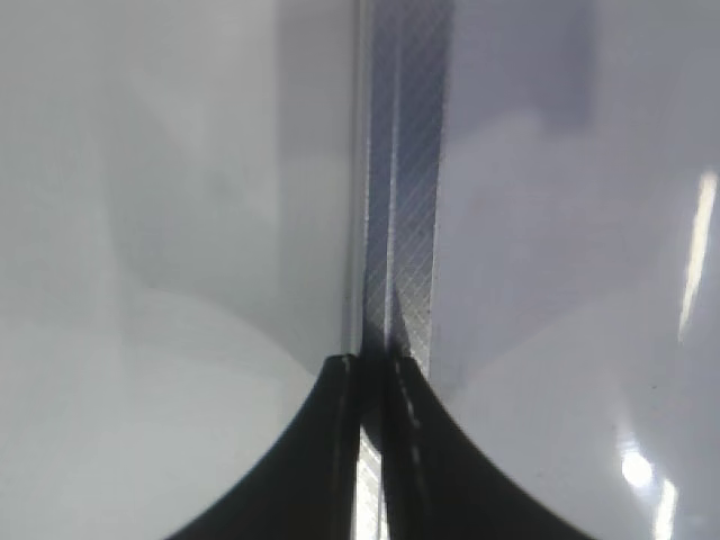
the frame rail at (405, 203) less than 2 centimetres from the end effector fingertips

no

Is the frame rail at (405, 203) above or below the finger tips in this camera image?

above

